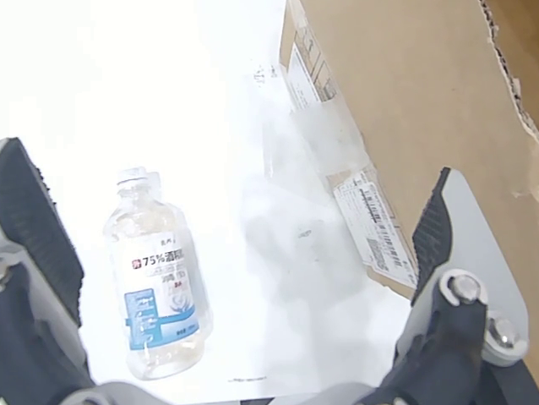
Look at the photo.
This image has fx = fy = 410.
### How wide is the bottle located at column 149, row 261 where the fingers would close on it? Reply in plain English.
Close to 0.063 meters.

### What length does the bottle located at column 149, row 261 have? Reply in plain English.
About 0.177 meters.

